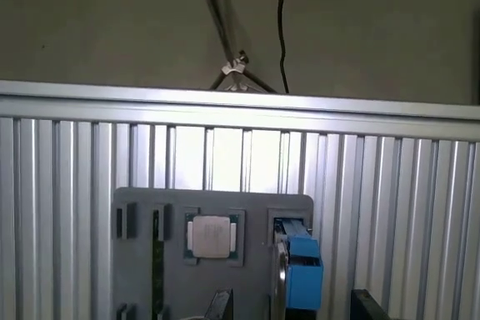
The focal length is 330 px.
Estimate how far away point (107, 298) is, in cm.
35.1
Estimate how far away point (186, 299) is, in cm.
34.4
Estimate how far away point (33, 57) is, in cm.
110.6
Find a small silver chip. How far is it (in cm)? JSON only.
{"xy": [213, 237], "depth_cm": 32.5}
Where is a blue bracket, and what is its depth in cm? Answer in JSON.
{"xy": [302, 272], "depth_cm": 19.1}
